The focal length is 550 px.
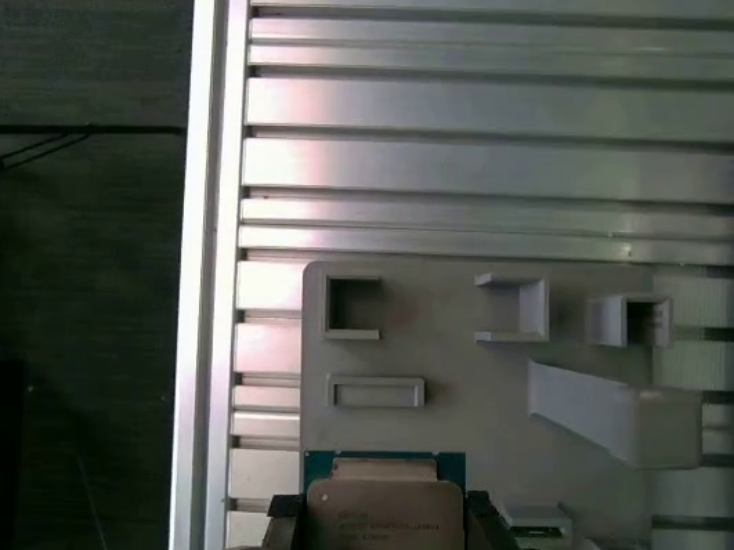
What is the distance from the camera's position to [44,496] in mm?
1146

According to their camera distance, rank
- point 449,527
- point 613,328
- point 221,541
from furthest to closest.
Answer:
point 221,541
point 613,328
point 449,527

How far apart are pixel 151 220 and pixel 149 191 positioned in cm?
6.5

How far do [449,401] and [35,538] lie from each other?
122.0 cm

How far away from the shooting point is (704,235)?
355 mm

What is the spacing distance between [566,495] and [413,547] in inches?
8.98

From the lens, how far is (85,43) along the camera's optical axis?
49.22 inches

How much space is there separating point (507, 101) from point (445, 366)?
0.573ft

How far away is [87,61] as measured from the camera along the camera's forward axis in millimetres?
1246

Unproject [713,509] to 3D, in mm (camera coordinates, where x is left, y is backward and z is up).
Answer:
(-218, -340, -147)

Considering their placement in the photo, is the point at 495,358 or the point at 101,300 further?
the point at 101,300

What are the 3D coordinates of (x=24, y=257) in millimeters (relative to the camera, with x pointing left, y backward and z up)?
(768, -1200, 39)

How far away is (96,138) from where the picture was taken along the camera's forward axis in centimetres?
122.2

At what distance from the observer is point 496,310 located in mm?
342

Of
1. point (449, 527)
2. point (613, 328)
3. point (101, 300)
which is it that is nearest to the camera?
point (449, 527)

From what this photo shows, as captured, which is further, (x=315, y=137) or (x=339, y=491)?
(x=315, y=137)

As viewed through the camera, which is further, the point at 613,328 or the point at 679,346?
the point at 679,346

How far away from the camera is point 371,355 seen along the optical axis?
0.339 m

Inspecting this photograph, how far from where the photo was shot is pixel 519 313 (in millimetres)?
342

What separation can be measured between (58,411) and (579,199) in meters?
1.197

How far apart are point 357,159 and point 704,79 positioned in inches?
9.02

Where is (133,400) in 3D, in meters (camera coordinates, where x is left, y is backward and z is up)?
(0.511, -1.169, -0.273)

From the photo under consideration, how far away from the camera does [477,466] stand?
0.334 metres
